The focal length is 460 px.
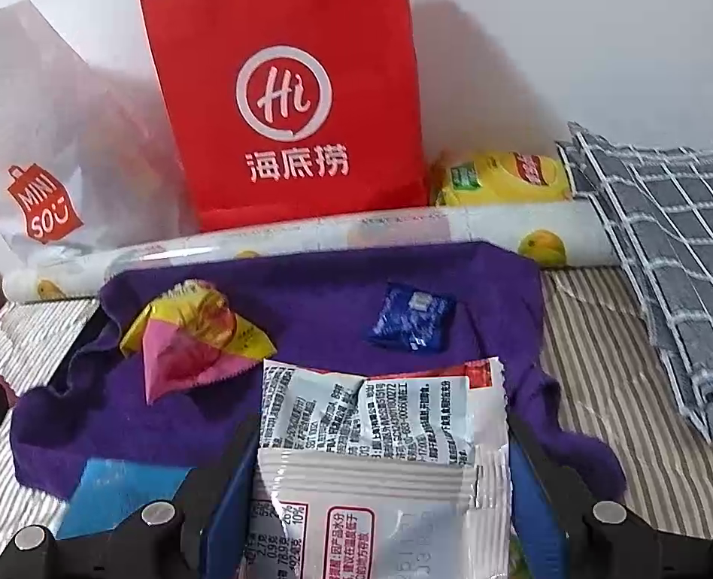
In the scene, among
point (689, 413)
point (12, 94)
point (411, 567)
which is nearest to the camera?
point (411, 567)

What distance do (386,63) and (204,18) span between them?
159mm

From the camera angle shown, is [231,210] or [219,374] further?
[231,210]

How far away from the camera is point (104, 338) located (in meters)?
0.346

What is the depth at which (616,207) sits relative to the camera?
0.305 metres

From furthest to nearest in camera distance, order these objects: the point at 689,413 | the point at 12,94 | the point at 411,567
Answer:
the point at 12,94 → the point at 689,413 → the point at 411,567

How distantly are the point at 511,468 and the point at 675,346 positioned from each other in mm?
236

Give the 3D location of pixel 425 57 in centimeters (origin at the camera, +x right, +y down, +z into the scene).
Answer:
(7.0, -24.7, 44.5)

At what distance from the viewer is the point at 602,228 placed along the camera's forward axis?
351mm

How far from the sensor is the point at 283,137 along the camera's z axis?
387mm

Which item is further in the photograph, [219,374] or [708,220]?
[708,220]

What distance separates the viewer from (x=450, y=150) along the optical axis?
1.626 ft

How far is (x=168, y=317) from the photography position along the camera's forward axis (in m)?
0.284

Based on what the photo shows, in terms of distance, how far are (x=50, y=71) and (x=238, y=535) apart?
44.9 centimetres

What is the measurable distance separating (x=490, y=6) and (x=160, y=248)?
40.9 cm

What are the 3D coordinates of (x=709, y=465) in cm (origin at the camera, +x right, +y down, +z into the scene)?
(20.8, 10.3, 20.0)

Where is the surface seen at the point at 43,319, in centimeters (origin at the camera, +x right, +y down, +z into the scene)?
(-34.3, 3.0, 42.3)

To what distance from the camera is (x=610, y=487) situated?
20.0cm

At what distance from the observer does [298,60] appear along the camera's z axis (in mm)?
343

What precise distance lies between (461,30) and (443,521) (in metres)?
0.473

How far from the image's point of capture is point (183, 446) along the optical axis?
271 millimetres

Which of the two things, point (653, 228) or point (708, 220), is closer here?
point (653, 228)

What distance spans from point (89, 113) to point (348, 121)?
0.257 m
